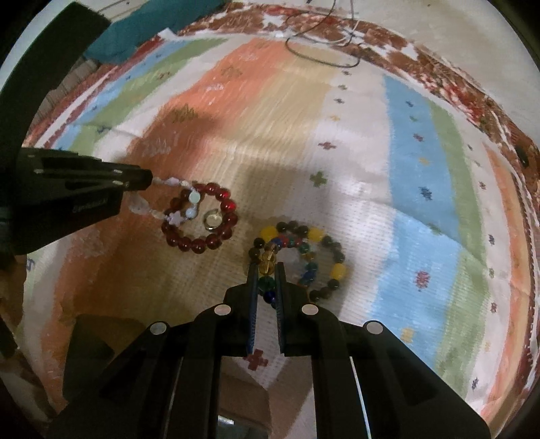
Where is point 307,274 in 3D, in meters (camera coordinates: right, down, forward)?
(0.032, 0.045, 0.169)

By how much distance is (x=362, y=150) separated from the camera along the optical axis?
229 mm

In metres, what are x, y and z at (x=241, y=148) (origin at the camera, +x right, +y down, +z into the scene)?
(-0.031, -0.081, 0.219)

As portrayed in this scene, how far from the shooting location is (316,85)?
0.285 metres

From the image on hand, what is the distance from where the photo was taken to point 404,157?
0.233 metres

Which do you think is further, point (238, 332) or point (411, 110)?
point (411, 110)

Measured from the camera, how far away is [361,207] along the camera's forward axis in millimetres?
189

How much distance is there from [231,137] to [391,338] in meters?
0.236

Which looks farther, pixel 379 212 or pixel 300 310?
pixel 379 212

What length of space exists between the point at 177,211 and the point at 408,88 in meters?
0.542

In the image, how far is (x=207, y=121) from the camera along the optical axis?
0.238 m

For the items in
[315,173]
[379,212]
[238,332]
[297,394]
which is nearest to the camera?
[238,332]

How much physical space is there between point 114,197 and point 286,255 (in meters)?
0.138

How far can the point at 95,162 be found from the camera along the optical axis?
11.2 centimetres

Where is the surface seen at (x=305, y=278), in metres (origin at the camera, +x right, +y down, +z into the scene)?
(0.030, 0.048, 0.168)

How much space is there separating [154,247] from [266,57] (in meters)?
0.397

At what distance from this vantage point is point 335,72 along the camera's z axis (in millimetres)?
314

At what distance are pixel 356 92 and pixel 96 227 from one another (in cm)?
42.6

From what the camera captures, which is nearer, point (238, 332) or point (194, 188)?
point (238, 332)

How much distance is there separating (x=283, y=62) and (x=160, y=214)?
0.351 meters

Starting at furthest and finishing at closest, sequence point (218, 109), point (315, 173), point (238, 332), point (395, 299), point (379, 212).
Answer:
1. point (218, 109)
2. point (315, 173)
3. point (379, 212)
4. point (395, 299)
5. point (238, 332)

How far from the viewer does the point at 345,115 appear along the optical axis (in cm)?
25.6

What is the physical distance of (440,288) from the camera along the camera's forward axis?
6.42 inches
